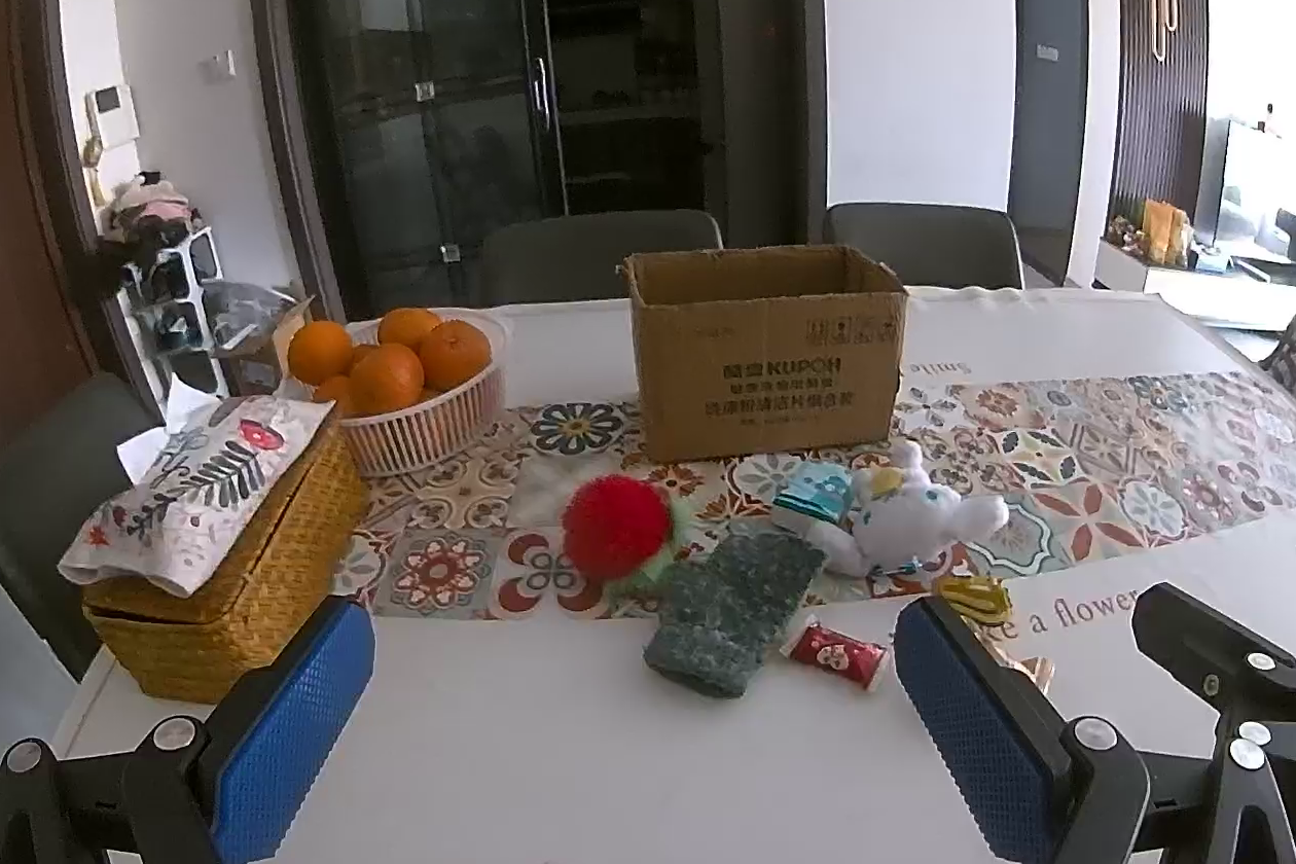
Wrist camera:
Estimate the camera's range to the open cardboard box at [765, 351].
0.517 meters

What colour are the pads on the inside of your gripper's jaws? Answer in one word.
Blue

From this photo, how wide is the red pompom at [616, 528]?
0.079 meters

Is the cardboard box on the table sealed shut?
No, the top of the cardboard box is open.

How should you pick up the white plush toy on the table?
Close the gripper gently around its soft body and lift it slowly so it doesn't slip.

